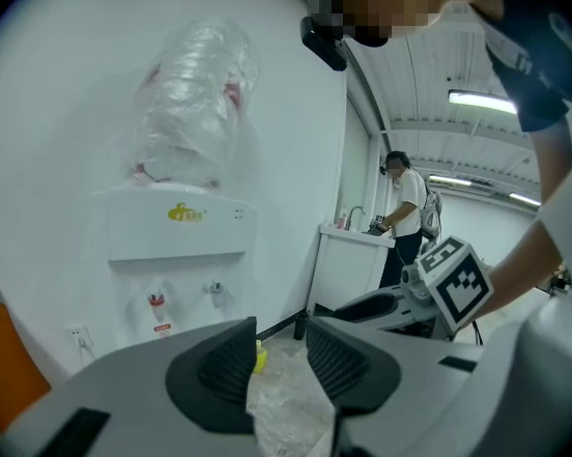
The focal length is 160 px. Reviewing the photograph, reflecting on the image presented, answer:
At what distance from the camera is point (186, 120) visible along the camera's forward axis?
0.24 metres

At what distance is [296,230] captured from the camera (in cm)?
94.1

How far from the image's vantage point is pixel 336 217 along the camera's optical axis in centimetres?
146.7

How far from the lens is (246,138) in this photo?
595mm

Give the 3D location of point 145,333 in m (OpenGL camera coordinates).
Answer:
(-0.272, -0.199, -0.198)

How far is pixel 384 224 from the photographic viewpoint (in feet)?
4.00

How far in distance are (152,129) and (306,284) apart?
1.18 m

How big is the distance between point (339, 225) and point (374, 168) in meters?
2.15

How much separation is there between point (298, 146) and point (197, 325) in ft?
3.05

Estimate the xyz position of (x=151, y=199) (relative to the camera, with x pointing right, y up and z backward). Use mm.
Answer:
(-192, 45, -182)

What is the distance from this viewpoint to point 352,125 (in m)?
1.87

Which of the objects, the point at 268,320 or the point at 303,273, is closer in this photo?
the point at 268,320

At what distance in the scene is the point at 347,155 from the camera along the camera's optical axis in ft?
5.92

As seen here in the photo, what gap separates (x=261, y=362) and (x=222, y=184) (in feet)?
2.71

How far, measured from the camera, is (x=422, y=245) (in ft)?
3.62

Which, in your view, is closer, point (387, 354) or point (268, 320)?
point (387, 354)

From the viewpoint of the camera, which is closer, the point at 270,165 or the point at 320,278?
the point at 270,165

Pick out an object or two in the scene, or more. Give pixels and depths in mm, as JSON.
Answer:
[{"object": "person", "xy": [404, 218], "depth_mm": 1125}]
